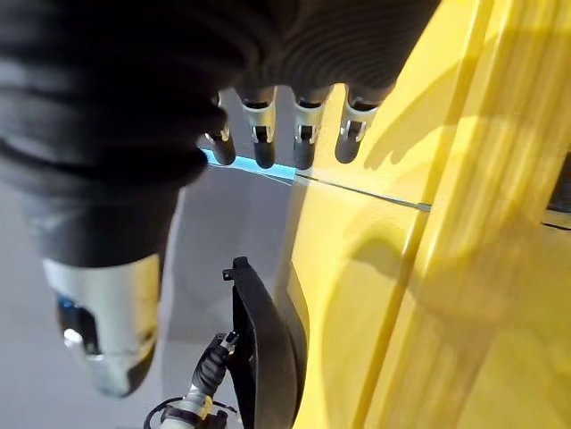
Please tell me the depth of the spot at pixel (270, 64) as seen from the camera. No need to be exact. roughly 3in
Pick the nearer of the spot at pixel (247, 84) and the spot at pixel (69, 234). the spot at pixel (69, 234)
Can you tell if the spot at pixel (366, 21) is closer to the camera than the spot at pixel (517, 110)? yes
